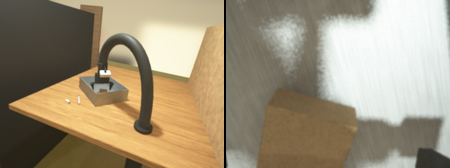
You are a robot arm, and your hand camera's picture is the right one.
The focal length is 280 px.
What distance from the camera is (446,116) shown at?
0.186m

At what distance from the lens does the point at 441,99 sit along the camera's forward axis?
0.600 ft

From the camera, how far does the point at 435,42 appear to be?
0.172 metres

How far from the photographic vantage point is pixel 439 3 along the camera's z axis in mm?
166

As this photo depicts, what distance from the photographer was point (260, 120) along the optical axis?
18.9cm

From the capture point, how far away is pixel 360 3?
0.167 m

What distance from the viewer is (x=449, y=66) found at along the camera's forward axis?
17.7 centimetres

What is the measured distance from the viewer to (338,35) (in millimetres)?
172

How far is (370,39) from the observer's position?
0.172 metres
